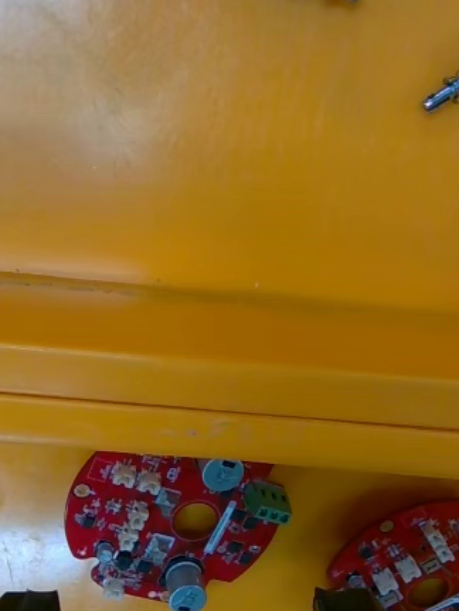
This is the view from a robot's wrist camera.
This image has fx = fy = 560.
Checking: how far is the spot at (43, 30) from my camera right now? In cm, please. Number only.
18.9
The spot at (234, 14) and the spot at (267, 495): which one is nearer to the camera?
spot at (234, 14)
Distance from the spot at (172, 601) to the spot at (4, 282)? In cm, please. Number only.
14.5
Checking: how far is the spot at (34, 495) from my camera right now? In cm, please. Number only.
22.9
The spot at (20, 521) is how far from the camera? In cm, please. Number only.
23.1
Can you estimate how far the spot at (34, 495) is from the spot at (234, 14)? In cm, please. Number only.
20.1
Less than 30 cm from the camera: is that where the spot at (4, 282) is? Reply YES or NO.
YES
